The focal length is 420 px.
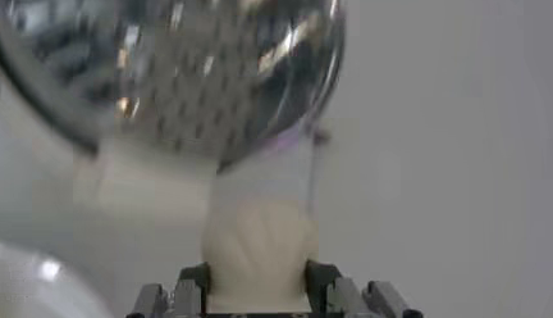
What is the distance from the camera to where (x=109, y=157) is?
0.267 meters

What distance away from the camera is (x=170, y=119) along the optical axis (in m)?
0.350

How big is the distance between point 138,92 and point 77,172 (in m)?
0.080

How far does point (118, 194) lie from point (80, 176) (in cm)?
5.7

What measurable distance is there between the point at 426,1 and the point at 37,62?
0.494m

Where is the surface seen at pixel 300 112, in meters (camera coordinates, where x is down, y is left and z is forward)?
(-0.038, -0.018, 0.353)

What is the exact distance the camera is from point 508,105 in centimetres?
50.2

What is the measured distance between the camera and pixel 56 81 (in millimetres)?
294

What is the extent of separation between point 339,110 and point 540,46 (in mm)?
256

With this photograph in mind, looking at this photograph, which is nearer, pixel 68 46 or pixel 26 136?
pixel 68 46

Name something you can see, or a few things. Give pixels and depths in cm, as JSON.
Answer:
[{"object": "perforated steamer tray", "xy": [158, 42], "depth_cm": 35.6}]

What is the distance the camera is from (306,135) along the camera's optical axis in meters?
0.640

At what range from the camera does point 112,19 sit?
33.4 cm

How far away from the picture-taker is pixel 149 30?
0.353m

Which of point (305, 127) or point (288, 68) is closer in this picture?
point (305, 127)

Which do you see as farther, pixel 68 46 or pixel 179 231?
pixel 179 231

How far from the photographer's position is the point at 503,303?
44.4 centimetres

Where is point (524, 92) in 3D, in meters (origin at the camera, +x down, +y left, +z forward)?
(-0.073, -0.275, 0.498)
